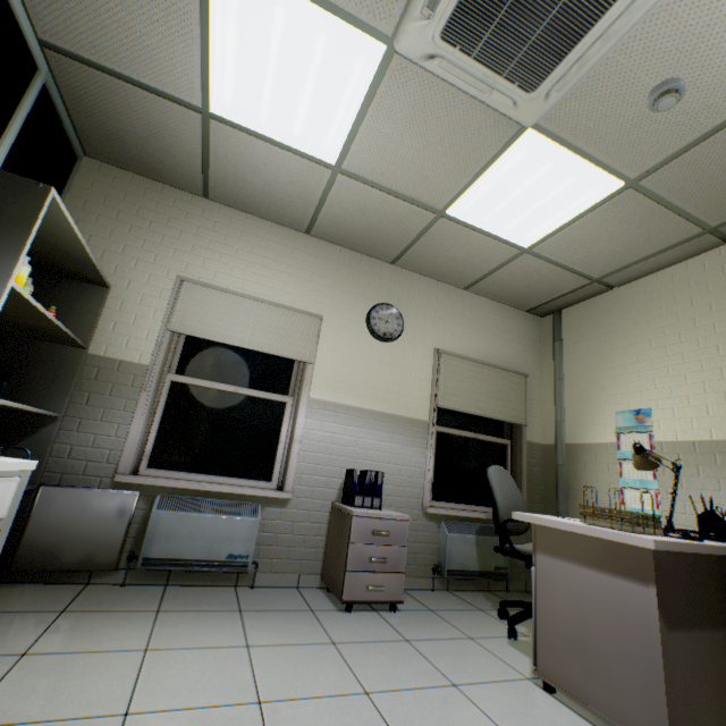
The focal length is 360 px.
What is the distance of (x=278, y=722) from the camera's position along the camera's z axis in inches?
56.9

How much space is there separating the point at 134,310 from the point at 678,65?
3.96 metres

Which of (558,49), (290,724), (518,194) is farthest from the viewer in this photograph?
(518,194)

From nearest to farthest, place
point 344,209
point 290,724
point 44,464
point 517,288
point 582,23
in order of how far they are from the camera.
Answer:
point 290,724
point 582,23
point 44,464
point 344,209
point 517,288

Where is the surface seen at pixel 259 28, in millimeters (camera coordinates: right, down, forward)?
(-586, -1887, 2051)

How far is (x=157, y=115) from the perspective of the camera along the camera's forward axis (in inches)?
105

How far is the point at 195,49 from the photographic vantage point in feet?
7.22

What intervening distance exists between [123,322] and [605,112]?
12.3 ft

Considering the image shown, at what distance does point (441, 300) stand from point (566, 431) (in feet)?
6.89

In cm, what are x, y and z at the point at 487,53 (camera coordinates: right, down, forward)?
(67, -167, 196)

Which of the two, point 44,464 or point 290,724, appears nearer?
point 290,724

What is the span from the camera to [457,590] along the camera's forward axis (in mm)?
3588

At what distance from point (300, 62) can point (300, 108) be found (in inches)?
11.6

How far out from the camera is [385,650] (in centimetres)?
215

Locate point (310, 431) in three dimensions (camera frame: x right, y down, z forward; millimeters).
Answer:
(-493, 642, 3395)

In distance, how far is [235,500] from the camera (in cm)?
301

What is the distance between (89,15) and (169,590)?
3.69m

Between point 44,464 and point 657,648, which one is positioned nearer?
point 657,648

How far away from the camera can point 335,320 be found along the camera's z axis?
3746 millimetres

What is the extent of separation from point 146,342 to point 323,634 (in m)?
2.55

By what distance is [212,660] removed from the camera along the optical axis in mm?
1810

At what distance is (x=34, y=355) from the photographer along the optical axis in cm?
256
